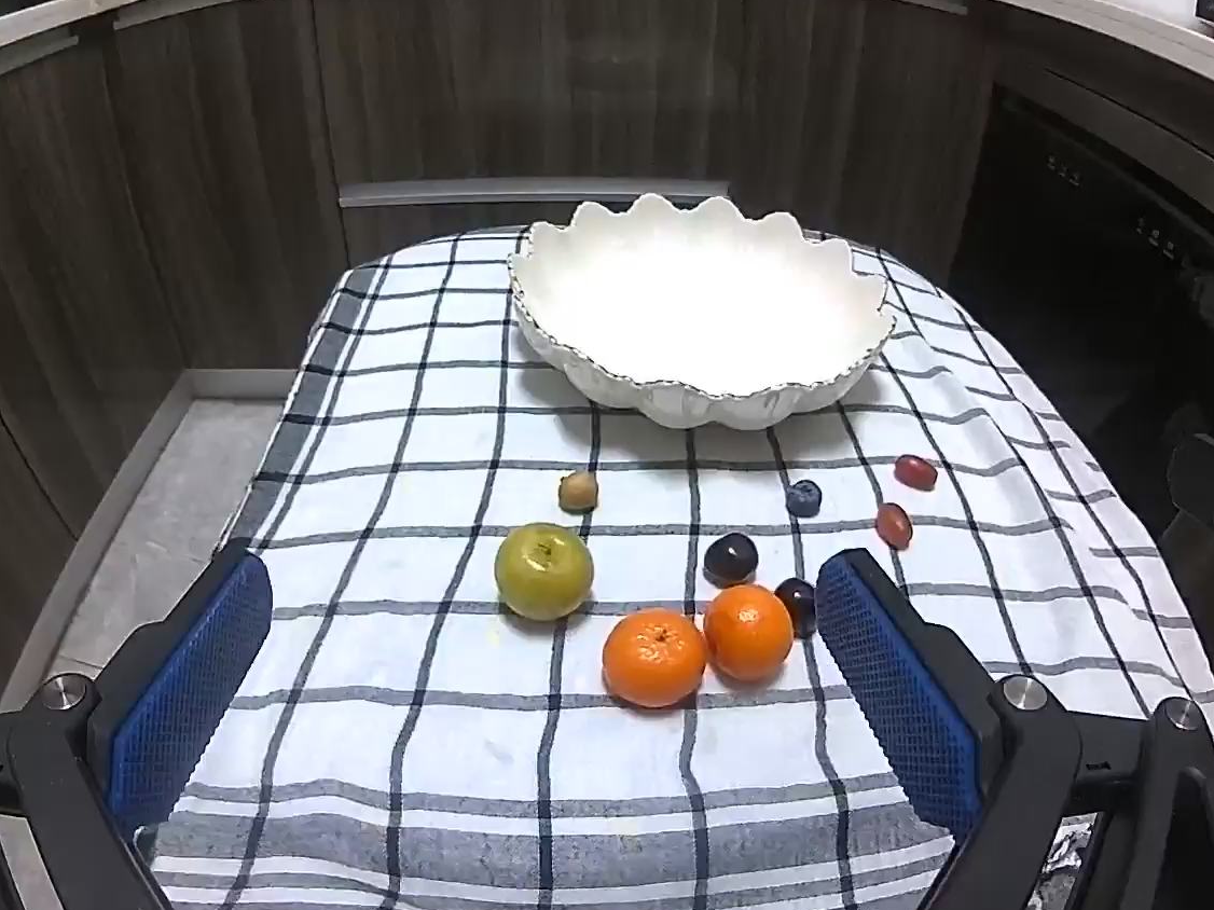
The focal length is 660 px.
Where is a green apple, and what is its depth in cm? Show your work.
Location: (543, 573)
Endpoints: (494, 573), (594, 573)
Apparent size = 594 - 494 = 100 px
Real size: about 4.7 cm
Depth = focal length * real size / apparent size = 660 * 4.7 / 100 = 31.0 cm
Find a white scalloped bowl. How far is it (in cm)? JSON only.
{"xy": [702, 321], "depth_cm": 53.0}
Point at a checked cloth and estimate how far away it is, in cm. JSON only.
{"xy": [443, 797], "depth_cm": 23.4}
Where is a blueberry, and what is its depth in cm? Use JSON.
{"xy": [803, 498], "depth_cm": 36.0}
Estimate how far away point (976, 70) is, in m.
0.78
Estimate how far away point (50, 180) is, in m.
0.72
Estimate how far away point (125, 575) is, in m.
0.86
